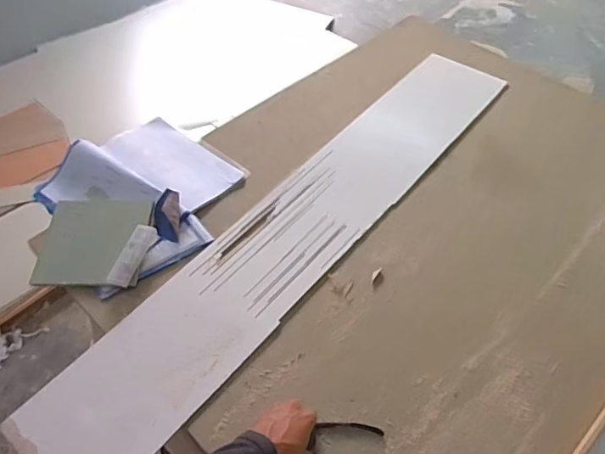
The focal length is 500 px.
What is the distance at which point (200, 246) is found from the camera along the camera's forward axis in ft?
3.067

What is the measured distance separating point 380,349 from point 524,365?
0.750 ft

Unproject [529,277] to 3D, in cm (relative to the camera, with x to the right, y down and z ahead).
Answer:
(40.2, 9.5, 90.7)

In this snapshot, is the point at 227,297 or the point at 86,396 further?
the point at 227,297

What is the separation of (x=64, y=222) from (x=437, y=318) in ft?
2.368

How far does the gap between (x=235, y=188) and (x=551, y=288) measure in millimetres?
629

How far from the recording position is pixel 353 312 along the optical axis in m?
0.861

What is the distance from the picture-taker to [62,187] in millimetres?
1042

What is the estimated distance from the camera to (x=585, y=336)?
2.730ft

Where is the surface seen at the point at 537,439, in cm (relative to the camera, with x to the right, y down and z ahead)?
(34.3, 31.2, 71.8)

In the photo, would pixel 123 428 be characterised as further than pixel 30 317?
No

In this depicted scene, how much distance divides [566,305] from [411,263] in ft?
0.878

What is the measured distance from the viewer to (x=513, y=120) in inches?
47.02

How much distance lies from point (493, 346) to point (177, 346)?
1.704 ft

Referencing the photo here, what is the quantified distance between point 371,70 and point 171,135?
1.841 feet

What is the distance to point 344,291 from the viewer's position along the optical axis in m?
0.885

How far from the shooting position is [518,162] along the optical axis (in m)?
1.101

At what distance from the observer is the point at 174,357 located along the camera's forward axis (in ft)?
2.561

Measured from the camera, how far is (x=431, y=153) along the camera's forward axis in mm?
1118

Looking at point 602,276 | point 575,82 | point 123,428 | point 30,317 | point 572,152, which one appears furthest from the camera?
point 575,82

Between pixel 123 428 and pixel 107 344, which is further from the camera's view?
pixel 107 344

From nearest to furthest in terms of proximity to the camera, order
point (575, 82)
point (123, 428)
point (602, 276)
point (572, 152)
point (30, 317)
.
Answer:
1. point (123, 428)
2. point (602, 276)
3. point (572, 152)
4. point (30, 317)
5. point (575, 82)

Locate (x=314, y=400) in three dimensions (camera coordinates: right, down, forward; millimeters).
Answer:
(17, 270, 749)
